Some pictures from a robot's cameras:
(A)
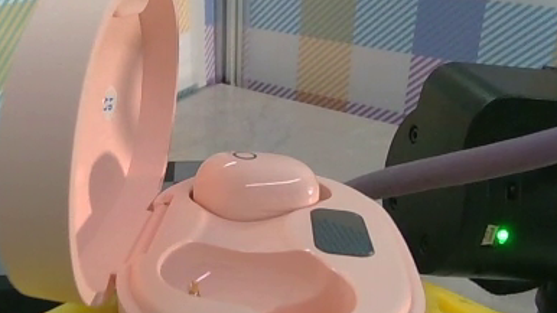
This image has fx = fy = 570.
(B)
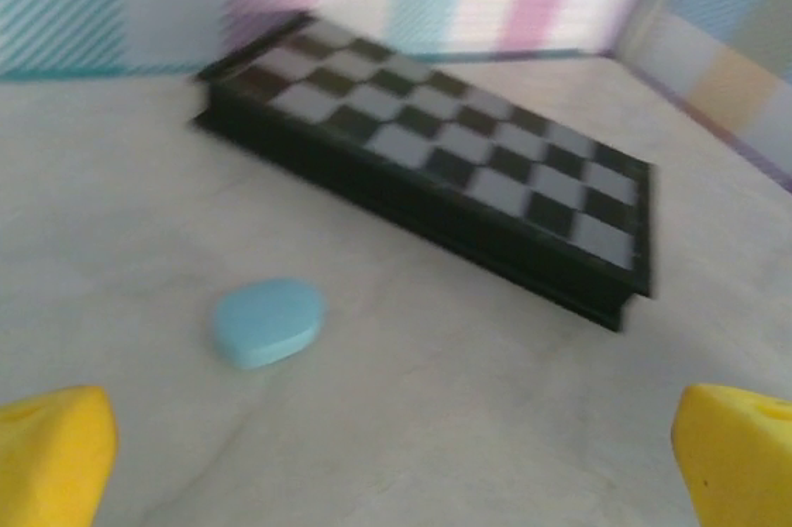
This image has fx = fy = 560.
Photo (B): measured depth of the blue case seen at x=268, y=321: 11 in
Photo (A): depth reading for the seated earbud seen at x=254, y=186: 3 in
